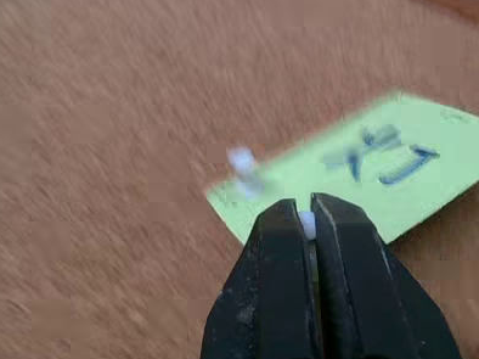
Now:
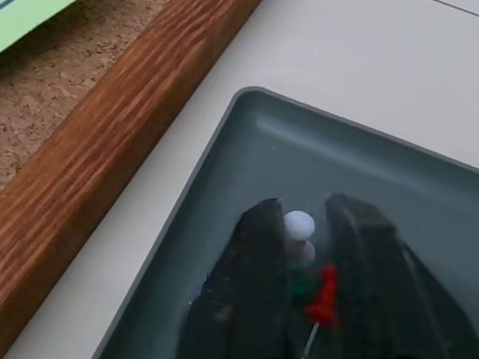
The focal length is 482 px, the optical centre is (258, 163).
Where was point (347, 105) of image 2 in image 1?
out of view
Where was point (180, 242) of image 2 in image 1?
out of view
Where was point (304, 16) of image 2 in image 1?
out of view
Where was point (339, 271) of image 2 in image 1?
on the gripper
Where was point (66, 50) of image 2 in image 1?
[468, 243]
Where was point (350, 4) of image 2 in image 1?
out of view
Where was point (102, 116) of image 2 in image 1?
out of view
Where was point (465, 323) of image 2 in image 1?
on the gripper
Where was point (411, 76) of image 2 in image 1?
out of view
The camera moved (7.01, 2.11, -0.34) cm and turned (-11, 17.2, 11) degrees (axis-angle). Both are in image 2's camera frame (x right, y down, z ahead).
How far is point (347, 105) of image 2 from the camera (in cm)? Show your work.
Match in image 1: out of view, so can't triangulate
Depth by eye ≈ 15.3 cm
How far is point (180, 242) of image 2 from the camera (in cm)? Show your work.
Match in image 1: out of view, so can't triangulate
Depth by eye ≈ 11.9 cm
